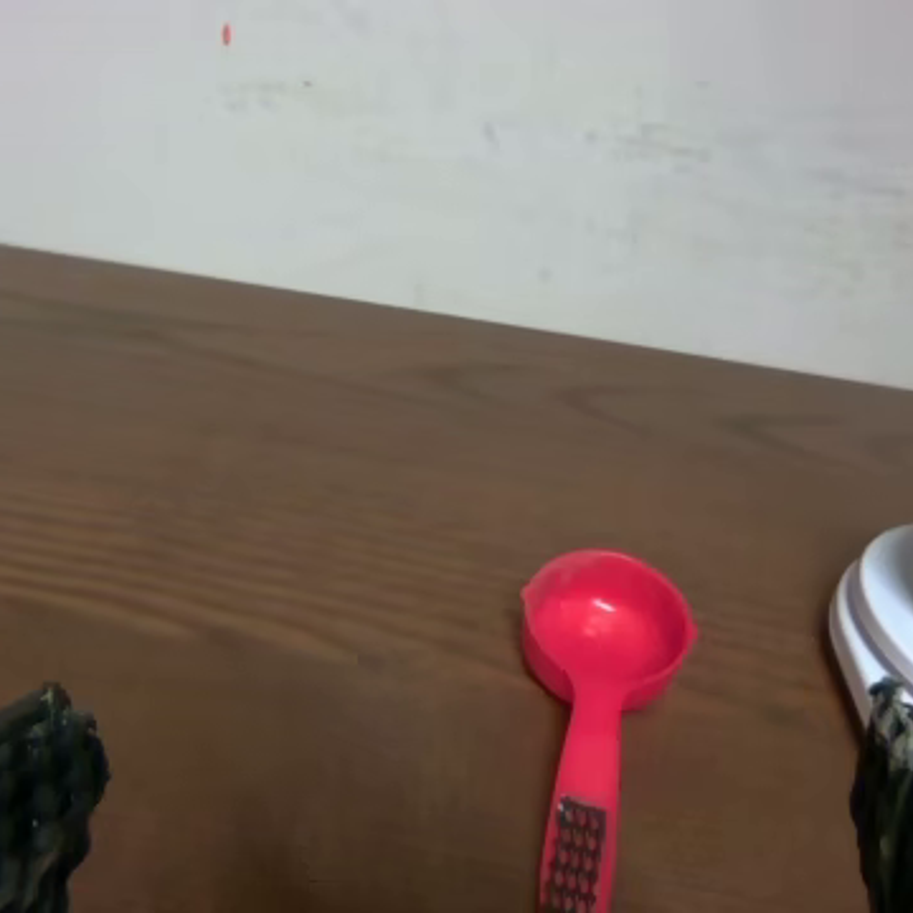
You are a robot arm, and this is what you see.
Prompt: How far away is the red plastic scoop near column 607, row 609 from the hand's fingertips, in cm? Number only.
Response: 25.2

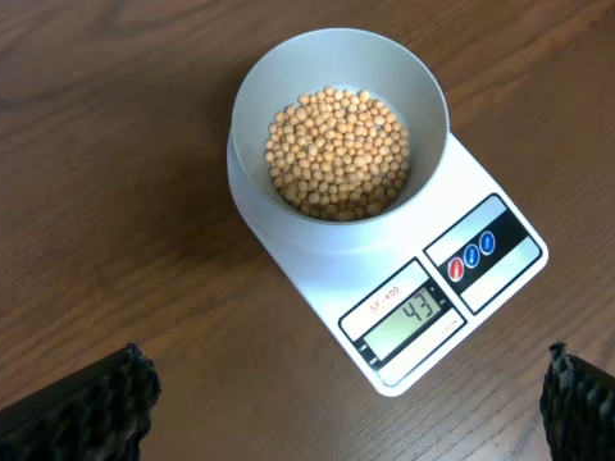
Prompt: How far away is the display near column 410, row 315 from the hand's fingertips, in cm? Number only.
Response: 18.0

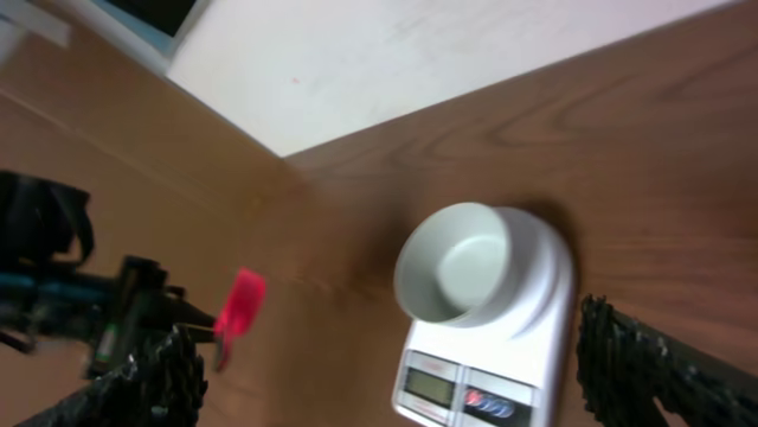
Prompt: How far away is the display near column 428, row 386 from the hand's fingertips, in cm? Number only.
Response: 31.2

